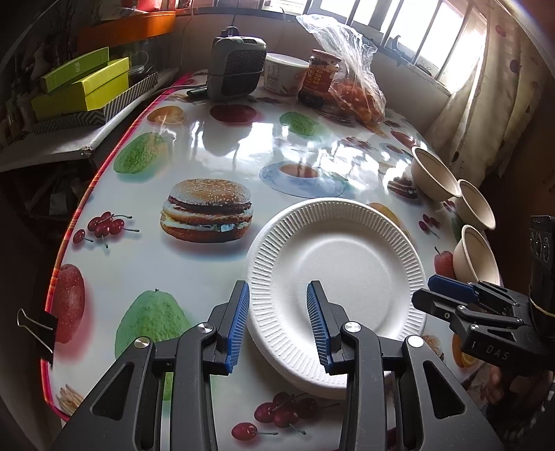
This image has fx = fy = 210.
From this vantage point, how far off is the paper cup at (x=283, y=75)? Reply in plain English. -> The z-distance from the camera to the paper cup at (x=283, y=75) is 37.9 centimetres.
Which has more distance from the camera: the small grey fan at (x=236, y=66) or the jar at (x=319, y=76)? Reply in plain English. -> Of the pair the jar at (x=319, y=76) and the small grey fan at (x=236, y=66), the one farther out is the jar.
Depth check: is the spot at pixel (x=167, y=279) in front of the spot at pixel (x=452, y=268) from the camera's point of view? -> yes
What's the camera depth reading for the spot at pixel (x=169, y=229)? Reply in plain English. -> Relative to the camera, the spot at pixel (x=169, y=229) sits at a depth of 18.8 centimetres.
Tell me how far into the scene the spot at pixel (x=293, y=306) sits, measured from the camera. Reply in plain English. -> The distance from the camera to the spot at pixel (x=293, y=306) is 16.8 centimetres.
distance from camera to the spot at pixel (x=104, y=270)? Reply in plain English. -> In this image, the depth of the spot at pixel (x=104, y=270) is roughly 14.9 centimetres.
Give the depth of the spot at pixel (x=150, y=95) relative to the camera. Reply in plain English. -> From where the picture was taken, the spot at pixel (x=150, y=95) is about 35.1 centimetres away.
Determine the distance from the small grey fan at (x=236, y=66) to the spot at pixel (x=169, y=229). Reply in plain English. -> distance from the small grey fan at (x=236, y=66) to the spot at pixel (x=169, y=229) is roughly 30.7 centimetres
